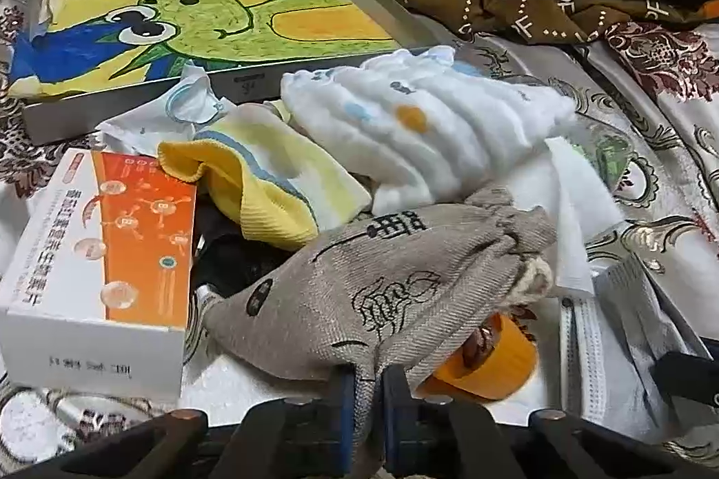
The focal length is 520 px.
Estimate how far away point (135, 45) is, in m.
0.392
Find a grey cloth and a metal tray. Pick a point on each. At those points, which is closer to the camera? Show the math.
Grey cloth: at (395, 289), depth ≈ 18.0 cm
Metal tray: at (65, 117), depth ≈ 29.3 cm
Comparison: 18.0 < 29.3
Closer to the camera: grey cloth
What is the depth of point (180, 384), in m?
0.181
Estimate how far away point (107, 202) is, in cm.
21.0
